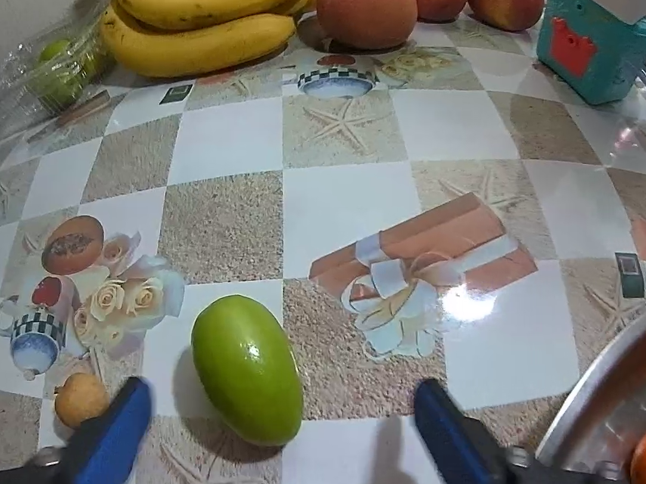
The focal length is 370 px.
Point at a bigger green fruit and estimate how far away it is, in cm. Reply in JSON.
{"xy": [249, 368], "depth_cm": 11.7}
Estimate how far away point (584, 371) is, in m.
0.12
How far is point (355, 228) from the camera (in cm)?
16.6
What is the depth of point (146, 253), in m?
0.18
